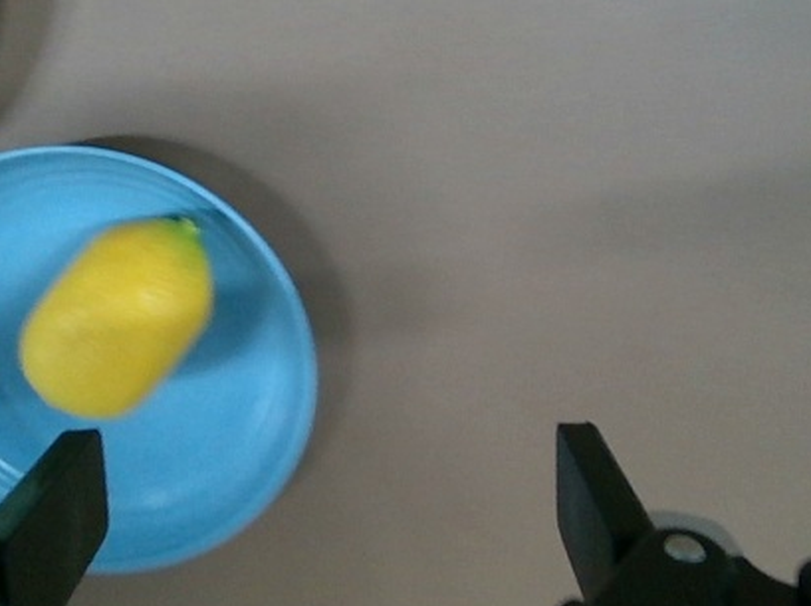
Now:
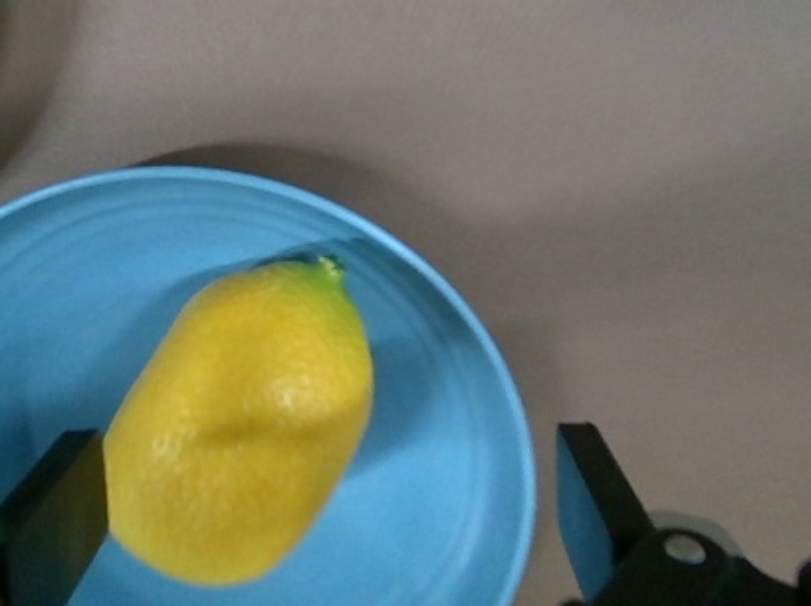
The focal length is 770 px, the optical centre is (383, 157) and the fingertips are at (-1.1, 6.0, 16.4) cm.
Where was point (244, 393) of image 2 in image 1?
[118, 294]
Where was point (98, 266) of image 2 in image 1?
[38, 208]
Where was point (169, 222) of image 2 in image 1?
[90, 184]
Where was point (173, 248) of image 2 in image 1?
[90, 202]
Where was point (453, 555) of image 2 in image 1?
[258, 431]
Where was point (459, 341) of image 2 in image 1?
[275, 286]
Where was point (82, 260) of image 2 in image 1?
[28, 203]
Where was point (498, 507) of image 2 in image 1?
[289, 402]
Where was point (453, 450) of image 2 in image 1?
[265, 359]
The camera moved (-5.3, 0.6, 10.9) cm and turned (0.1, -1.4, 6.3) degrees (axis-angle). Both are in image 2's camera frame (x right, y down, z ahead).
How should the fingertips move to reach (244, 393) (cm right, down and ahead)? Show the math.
Same point in image 1: (118, 294)
Lens distortion: small
Corrected for the turn = (118, 294) rotated by (-0.1, 1.4, -6.3) degrees = (155, 321)
Disparity in x = 155 − 244 = -89 px
Pixels from centre = 155 − 383 = -228 px
Depth = (focal length × move right − pixels from centre × move ahead) ÷ disparity = (770 × (-5.3) − (-228) × 10.9) ÷ (-89) = (-4081 − (-2485.2)) ÷ (-89) = -1595.8 ÷ (-89) = 17.9 cm
Right of the camera = (x − centre x) × depth ÷ focal length = (244 − 383) × 17.9 ÷ 770 = -3.2 cm
Down from the camera = (y − centre y) × depth ÷ focal length = (393 − 157) × 17.9 ÷ 770 = 5.5 cm
From the fingertips = (right, down, depth) − fingertips = (-3.2, 5.5, 17.9) − (-1.1, 6.0, 16.4) = (-2.1, -0.5, 1.5) cm
Would the fingertips close on that exact spot? no
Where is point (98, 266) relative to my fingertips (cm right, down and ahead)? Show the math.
Same point in image 1: (38, 208)
Lens distortion: small
Corrected for the turn = (38, 208) rotated by (-0.1, 1.4, -6.3) degrees = (68, 245)
Disparity in x = 68 − 98 = -30 px
Pixels from centre = 68 − 383 = -315 px
Depth = (focal length × move right − pixels from centre × move ahead) ÷ disparity = (770 × (-5.3) − (-315) × 10.9) ÷ (-30) = (-4081 − (-3433.5)) ÷ (-30) = -647.5 ÷ (-30) = 21.6 cm
Right of the camera = (x − centre x) × depth ÷ focal length = (98 − 383) × 21.6 ÷ 770 = -8.0 cm
Down from the camera = (y − centre y) × depth ÷ focal length = (266 − 157) × 21.6 ÷ 770 = 3.1 cm
From the fingertips = (right, down, depth) − fingertips = (-8.0, 3.1, 21.6) − (-1.1, 6.0, 16.4) = (-6.9, -2.9, 5.2) cm
Would the fingertips close on that exact spot? no
